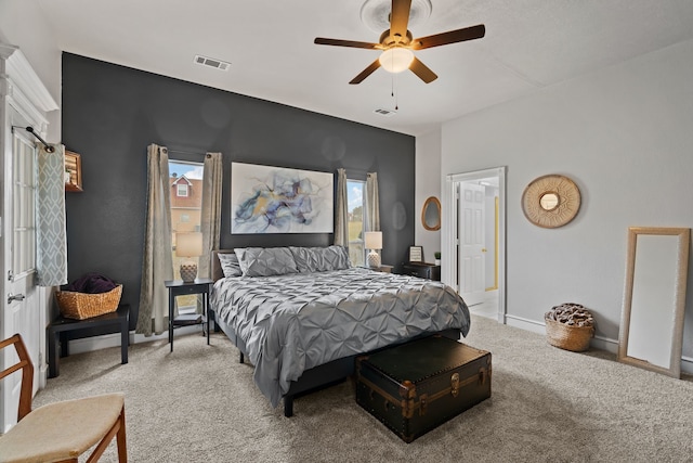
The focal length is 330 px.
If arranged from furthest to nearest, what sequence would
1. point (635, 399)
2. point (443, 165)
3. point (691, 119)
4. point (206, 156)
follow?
point (443, 165) > point (206, 156) > point (691, 119) > point (635, 399)

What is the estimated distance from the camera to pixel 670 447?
79.9 inches

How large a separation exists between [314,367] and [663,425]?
2.45 m

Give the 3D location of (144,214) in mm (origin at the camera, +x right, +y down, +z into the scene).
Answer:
(-2420, -208, 3912)

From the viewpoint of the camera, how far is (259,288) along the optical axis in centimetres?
323

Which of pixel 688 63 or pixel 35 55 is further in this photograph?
pixel 688 63

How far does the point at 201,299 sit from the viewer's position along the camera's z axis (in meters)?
4.19

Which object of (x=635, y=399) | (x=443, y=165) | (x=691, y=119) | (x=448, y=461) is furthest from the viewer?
(x=443, y=165)

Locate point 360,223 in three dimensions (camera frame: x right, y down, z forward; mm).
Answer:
(246, -138, 5926)

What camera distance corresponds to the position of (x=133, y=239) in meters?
3.86

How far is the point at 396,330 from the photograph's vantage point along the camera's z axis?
2762 mm

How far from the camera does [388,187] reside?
6215 millimetres

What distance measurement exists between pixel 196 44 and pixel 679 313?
5350 millimetres

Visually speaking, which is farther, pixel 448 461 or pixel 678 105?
pixel 678 105

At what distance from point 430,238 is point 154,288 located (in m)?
4.59

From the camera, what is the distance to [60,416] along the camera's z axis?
1.51 meters

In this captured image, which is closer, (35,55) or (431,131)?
(35,55)

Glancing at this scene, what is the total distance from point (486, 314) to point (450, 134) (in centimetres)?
298

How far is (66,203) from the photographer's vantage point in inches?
139

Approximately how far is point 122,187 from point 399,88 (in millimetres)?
3592

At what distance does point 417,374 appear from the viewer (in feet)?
7.20

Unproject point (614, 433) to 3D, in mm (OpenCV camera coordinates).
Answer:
(1778, 1336, 2166)

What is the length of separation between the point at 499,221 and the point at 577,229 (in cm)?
98
